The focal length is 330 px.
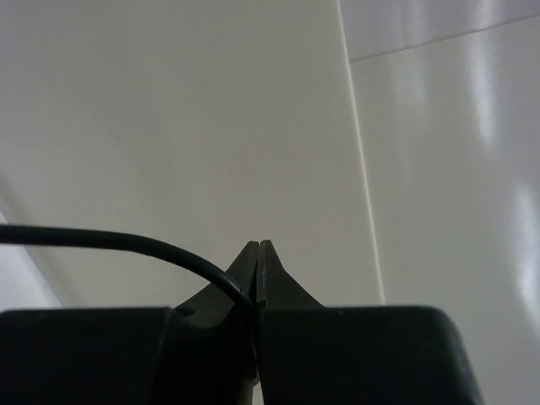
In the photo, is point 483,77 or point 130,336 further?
point 483,77

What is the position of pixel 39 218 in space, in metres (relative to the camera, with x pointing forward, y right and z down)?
(0.527, -0.371, 0.022)

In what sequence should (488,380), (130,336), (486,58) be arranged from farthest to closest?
(488,380) → (486,58) → (130,336)

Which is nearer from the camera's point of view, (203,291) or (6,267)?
(203,291)

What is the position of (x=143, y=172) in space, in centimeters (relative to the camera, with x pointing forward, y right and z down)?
(47.6, -18.4, -4.6)

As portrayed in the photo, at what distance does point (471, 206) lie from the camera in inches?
18.26

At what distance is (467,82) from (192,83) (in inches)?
13.28

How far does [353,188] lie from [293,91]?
0.155m

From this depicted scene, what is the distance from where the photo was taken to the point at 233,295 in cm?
8.5

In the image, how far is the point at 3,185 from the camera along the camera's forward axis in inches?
19.85

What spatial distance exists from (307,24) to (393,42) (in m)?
0.105

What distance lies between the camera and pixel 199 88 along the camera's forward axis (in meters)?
0.419

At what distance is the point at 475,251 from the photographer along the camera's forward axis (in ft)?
1.618

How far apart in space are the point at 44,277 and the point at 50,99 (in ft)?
1.011

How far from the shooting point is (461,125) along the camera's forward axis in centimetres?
42.1

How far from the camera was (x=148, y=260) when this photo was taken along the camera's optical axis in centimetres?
54.6

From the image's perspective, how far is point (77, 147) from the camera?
467 mm

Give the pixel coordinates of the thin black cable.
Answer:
(127, 240)
